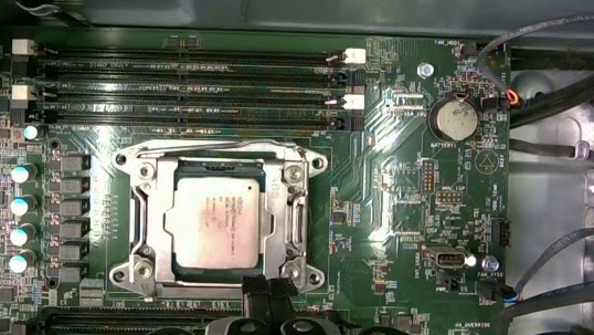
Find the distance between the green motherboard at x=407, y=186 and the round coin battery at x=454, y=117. 4.0 centimetres
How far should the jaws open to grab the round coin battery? 2.4 centimetres
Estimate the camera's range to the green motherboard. 21.4 centimetres
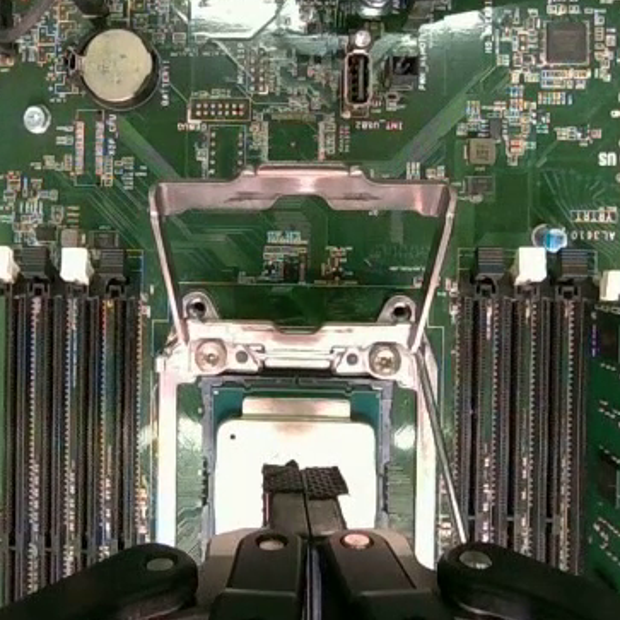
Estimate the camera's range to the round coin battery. 18.4 centimetres
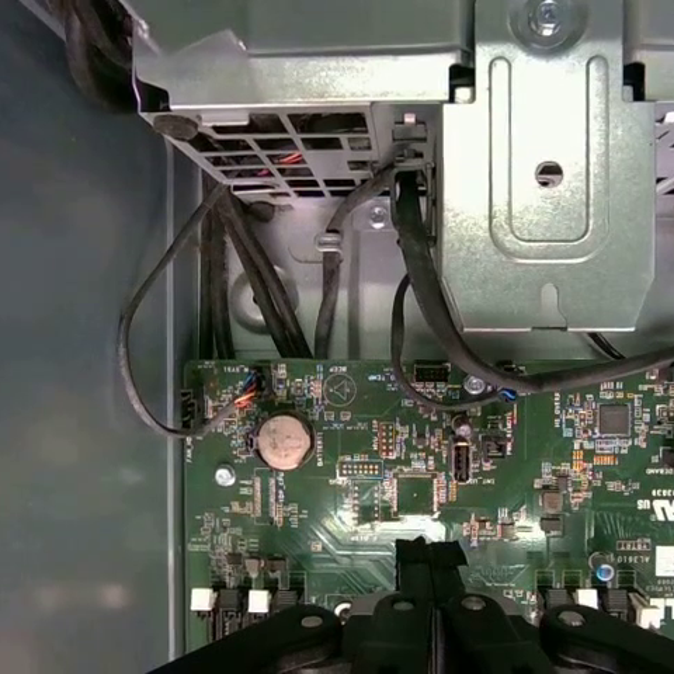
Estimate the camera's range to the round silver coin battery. 20.4 centimetres
